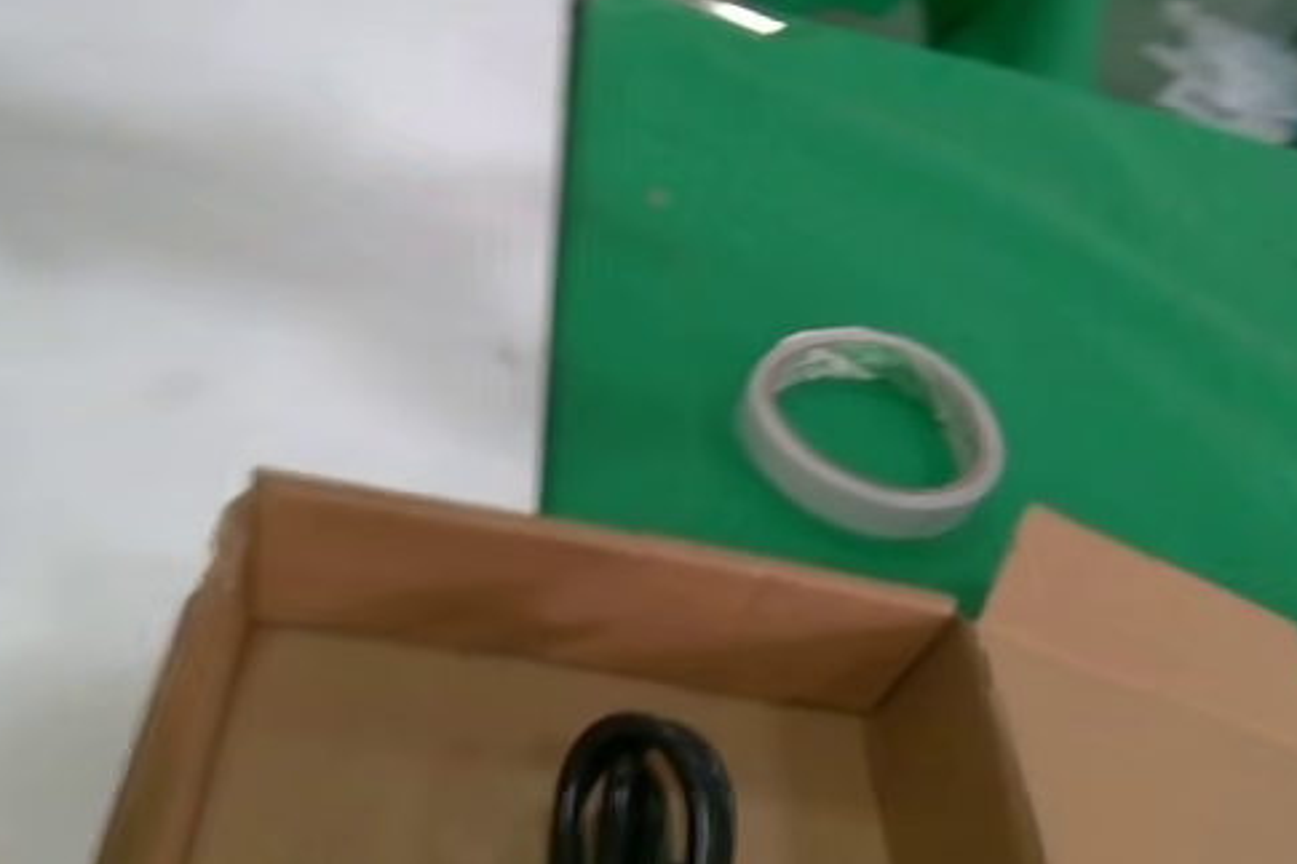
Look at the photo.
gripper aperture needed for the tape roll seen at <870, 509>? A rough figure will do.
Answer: 9 centimeters
